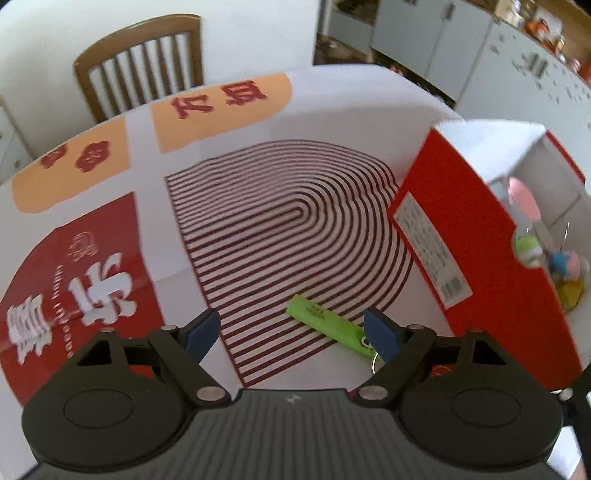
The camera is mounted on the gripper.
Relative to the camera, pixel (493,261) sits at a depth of 0.15 metres.
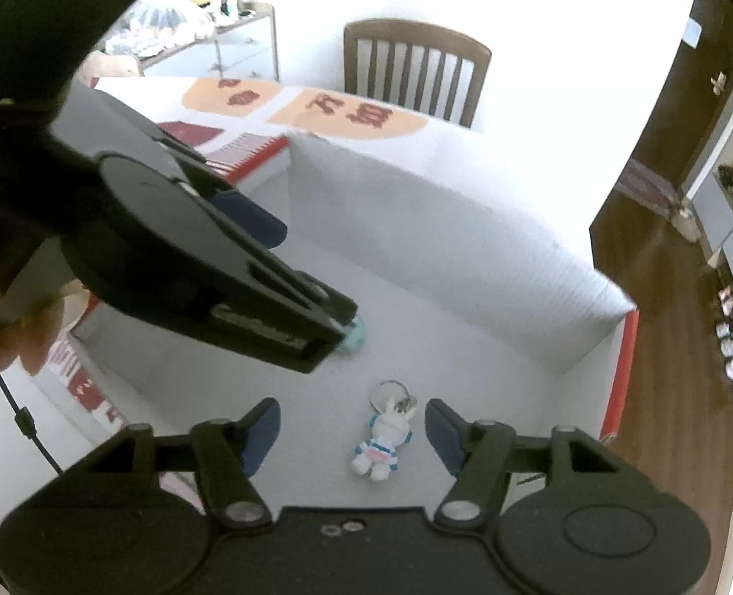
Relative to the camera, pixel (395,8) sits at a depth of 0.87 metres.
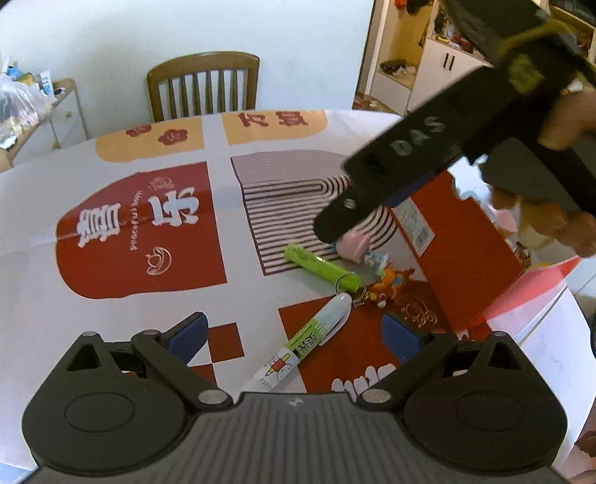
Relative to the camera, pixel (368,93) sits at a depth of 2.75 metres.
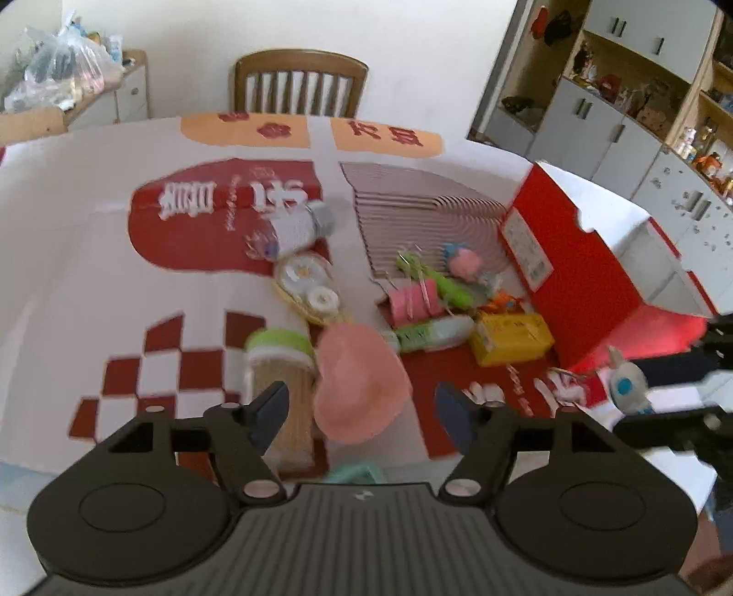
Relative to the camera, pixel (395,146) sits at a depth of 0.52 metres.
